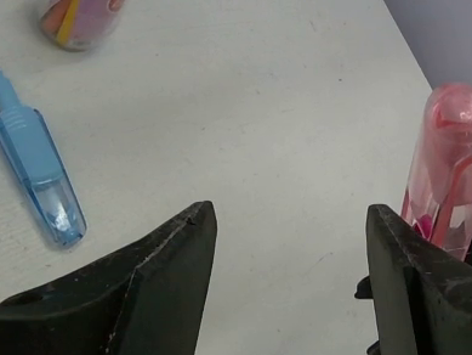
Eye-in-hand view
Query: Give the lateral move that would center the gripper on the pink highlighter at 454,161.
Result: From here, 0.037 m right.
Query: how much to nudge the hand left or right for the blue pen at 20,128
Result: Looks like 0.161 m left.
Query: How far in front of the end effector tip, along its axis, is the blue pen at 20,128?
Result: Around 0.104 m to go.
